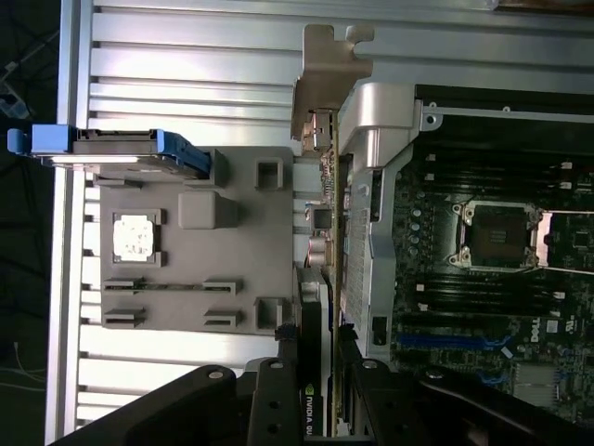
Q: Of pixel (473,55) and pixel (555,132), which has the smaller depth?
A: Pixel (555,132).
Q: Of pixel (365,347) and pixel (493,45), which has the smaller depth?
A: Pixel (365,347).
Q: Of pixel (314,396) and pixel (548,293), which has the smaller depth?
A: Pixel (314,396).
Q: Depth reading at pixel (419,61)?
A: 41.5 cm.
Q: Q: distance between pixel (473,55) and pixel (548,293)?
A: 27.8 cm.
